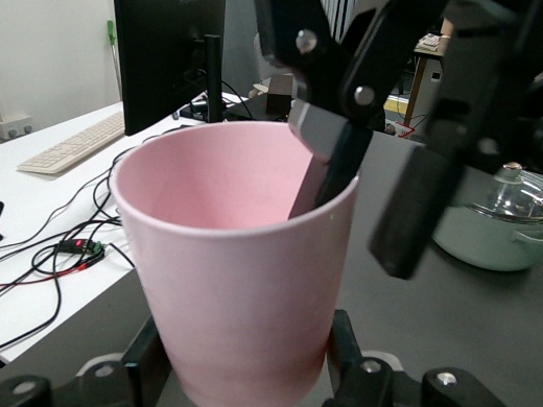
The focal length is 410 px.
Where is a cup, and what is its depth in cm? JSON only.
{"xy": [241, 284], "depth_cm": 9.2}
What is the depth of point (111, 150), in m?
1.16
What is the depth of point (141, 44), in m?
0.85
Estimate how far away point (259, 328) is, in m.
0.10
